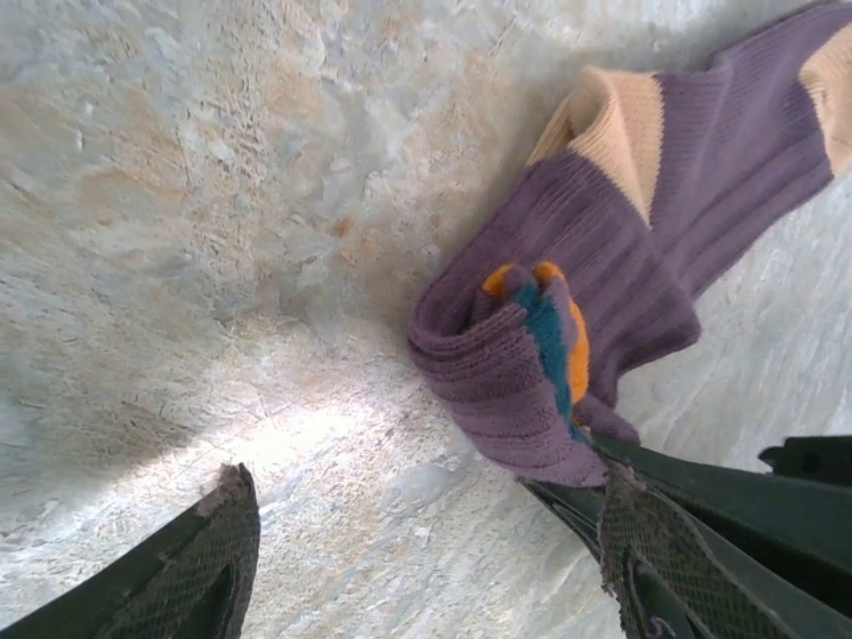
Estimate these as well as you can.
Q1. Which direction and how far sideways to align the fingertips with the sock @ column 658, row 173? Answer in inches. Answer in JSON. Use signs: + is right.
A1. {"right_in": 2.8}

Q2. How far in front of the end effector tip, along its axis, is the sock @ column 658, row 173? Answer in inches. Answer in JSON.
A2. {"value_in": 3.8}

